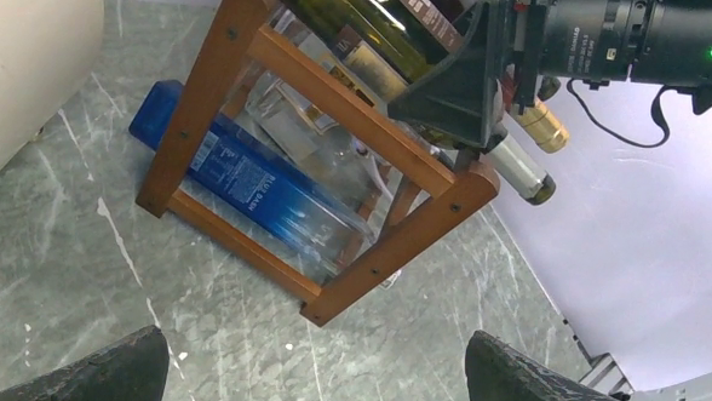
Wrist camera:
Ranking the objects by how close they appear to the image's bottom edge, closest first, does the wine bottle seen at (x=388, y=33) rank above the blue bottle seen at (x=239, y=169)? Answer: no
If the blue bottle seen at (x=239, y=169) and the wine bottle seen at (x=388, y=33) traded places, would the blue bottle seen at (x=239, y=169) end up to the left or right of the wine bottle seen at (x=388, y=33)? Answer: right
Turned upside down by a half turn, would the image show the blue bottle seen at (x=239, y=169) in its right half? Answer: yes
